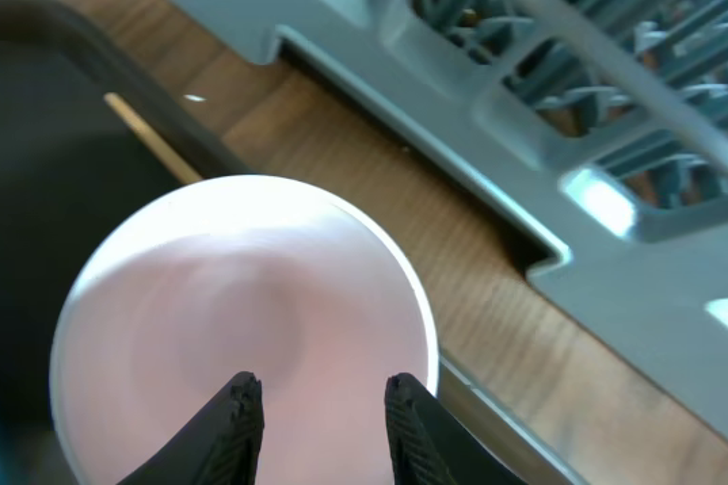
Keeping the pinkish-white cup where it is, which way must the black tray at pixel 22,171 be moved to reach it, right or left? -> right
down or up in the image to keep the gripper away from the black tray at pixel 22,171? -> down
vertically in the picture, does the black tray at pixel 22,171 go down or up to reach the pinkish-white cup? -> down
